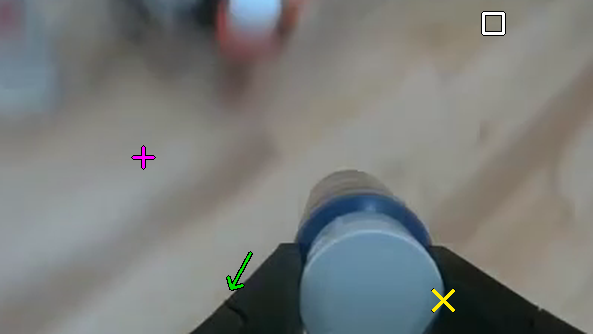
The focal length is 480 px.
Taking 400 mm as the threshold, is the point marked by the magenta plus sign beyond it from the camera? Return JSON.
{"answer": false}
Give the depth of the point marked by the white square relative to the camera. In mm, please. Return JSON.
{"answer_mm": 422}
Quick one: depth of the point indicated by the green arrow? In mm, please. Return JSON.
{"answer_mm": 297}
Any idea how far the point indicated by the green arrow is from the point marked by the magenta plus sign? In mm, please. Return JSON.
{"answer_mm": 98}
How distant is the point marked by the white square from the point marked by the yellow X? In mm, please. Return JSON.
{"answer_mm": 400}
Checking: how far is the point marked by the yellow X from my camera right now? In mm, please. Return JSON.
{"answer_mm": 85}
